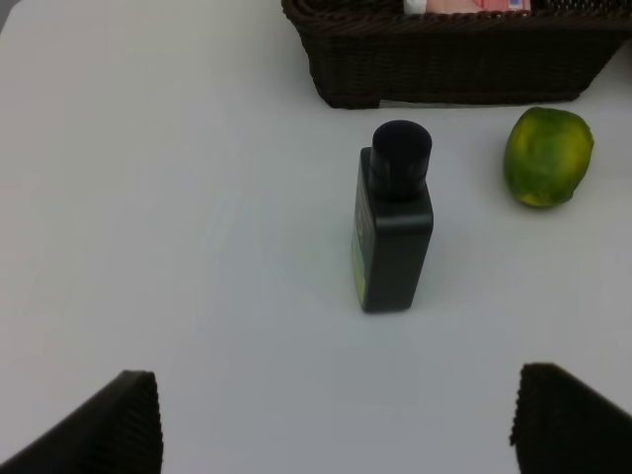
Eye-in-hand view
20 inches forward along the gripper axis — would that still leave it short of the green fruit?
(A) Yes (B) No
B
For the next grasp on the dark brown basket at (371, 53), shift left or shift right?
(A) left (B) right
B
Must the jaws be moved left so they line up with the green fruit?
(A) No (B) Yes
A
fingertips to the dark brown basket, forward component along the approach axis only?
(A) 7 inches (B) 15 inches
B
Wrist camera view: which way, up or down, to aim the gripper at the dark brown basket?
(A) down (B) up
B
